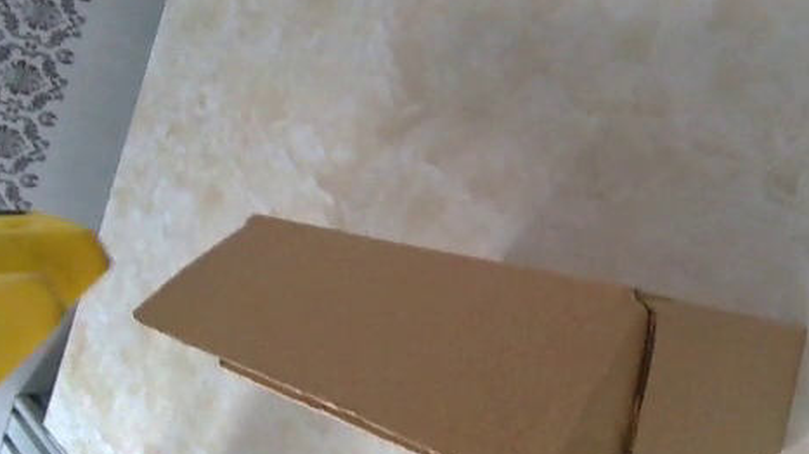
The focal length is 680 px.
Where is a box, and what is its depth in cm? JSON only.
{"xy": [513, 375], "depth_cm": 14.5}
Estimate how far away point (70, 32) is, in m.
0.61
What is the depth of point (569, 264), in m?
0.33
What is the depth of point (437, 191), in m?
0.39
